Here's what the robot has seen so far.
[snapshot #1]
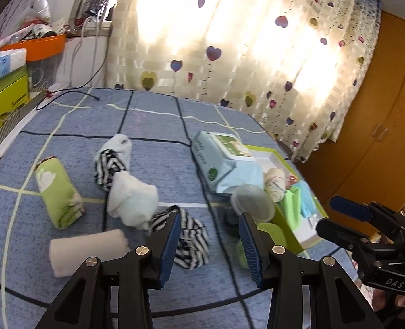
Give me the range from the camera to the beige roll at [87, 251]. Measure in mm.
About 142 mm

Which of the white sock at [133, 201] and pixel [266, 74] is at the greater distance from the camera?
Pixel [266, 74]

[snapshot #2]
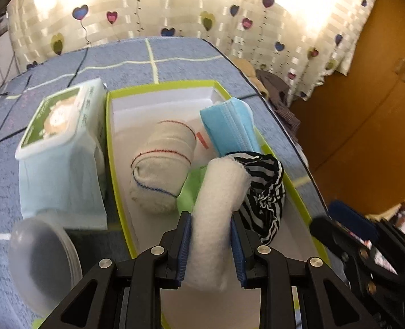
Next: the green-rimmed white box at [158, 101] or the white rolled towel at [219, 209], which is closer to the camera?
The white rolled towel

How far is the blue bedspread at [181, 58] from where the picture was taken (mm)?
About 324 mm

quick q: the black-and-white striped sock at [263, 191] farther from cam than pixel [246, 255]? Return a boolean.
True

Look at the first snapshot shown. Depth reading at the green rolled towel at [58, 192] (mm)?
About 168 mm

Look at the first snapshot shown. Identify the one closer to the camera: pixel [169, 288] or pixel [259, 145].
Pixel [169, 288]

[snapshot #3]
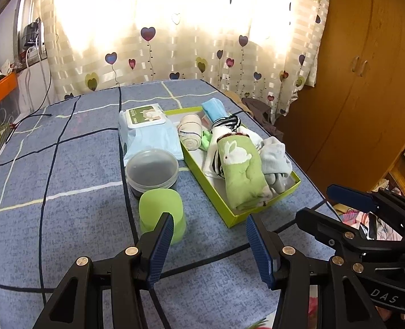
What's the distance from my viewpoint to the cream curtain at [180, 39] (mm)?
About 577 mm

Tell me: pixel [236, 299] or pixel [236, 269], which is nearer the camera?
Pixel [236, 299]

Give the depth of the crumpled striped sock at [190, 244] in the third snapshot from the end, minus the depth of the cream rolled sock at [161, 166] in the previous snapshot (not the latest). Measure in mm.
70 mm

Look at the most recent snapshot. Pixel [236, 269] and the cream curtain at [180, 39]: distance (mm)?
About 764 mm

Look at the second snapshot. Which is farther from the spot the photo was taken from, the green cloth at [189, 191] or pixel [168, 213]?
Pixel [168, 213]

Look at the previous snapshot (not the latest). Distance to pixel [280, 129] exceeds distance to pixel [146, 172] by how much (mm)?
About 111 mm

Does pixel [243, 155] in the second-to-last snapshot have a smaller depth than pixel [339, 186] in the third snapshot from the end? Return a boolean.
True

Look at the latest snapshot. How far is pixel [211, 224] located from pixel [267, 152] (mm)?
About 144 mm

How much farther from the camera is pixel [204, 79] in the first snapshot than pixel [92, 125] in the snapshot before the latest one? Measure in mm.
576 mm

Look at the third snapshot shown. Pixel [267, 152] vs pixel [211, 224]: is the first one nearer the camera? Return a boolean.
False

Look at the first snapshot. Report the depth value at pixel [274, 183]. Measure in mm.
About 326 mm

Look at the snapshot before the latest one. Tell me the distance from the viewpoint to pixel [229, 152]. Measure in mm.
About 163 mm

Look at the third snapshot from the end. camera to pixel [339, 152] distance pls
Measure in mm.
About 859 mm

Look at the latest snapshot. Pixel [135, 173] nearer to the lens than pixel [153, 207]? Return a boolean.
False

